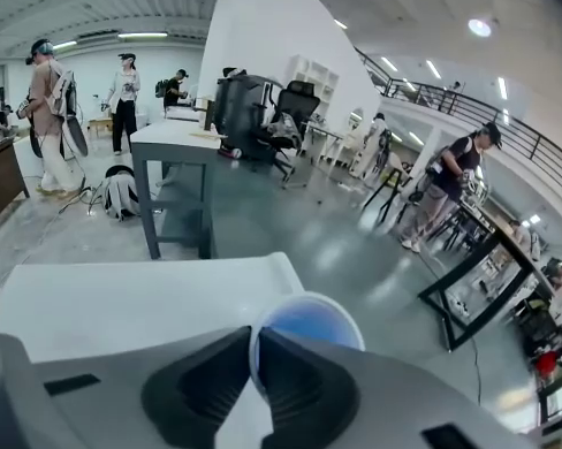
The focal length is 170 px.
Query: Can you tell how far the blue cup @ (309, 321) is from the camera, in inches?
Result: 4.7
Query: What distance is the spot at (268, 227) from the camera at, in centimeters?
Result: 119.4
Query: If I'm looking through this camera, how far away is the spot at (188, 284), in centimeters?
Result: 17.2
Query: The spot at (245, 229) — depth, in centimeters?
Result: 108.7
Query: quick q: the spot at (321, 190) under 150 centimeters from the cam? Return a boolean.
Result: false
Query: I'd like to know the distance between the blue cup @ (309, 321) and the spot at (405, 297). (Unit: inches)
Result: 55.1
